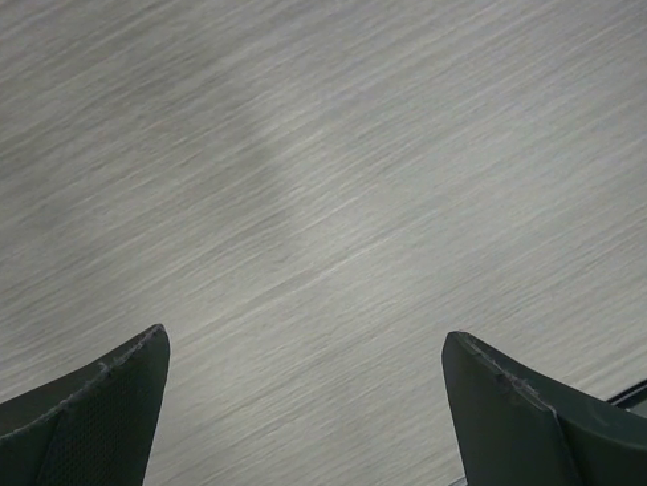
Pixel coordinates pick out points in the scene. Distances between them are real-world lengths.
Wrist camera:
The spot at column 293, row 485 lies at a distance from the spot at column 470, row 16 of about 37.0 centimetres.
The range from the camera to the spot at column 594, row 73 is 37.0 centimetres.
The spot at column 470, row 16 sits 34.8 centimetres from the camera.
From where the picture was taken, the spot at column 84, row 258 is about 34.5 centimetres away.
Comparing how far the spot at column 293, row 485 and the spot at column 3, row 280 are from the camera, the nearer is the spot at column 3, row 280.
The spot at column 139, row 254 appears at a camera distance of 35.0 centimetres.
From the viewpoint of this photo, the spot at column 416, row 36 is 34.6 centimetres away.
